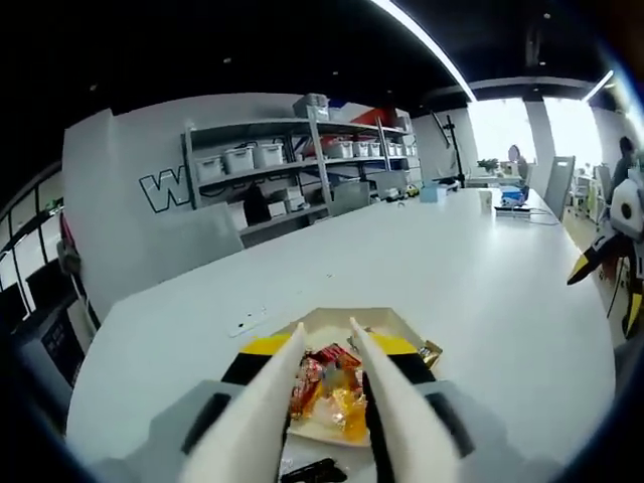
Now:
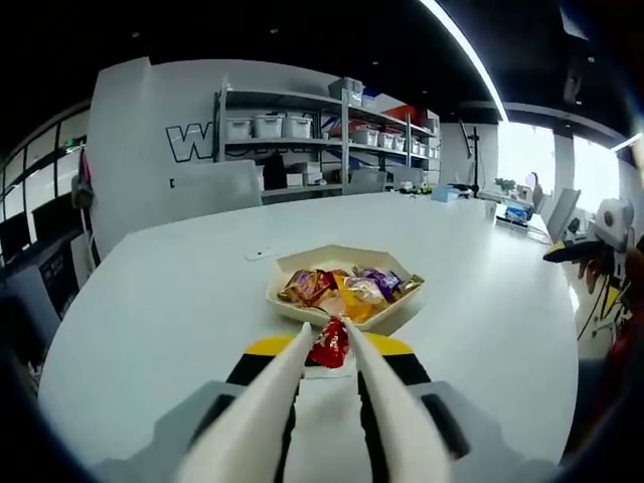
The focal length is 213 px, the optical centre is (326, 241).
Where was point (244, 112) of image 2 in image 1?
[212, 149]
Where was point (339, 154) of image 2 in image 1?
[317, 173]
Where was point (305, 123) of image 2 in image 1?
[276, 149]
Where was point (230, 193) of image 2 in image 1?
[209, 242]
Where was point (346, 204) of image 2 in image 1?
[332, 231]
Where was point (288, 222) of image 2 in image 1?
[271, 270]
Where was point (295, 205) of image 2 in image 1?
[277, 244]
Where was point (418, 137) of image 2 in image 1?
[392, 138]
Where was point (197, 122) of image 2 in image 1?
[169, 167]
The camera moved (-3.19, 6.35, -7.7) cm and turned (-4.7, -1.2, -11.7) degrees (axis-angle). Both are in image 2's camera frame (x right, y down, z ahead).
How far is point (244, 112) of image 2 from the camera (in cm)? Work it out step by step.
Match in image 1: (212, 149)
Lens distortion: too large to triangulate
Estimated depth ≈ 211.5 cm
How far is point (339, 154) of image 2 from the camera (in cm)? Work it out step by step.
Match in image 1: (317, 173)
Lens distortion: small
Corrected for the turn = (317, 173) rotated by (4.7, 1.2, 11.7) degrees = (337, 153)
Shift in x = 337 − 339 = -2 px, too small to triangulate
Estimated depth ≈ 312.7 cm
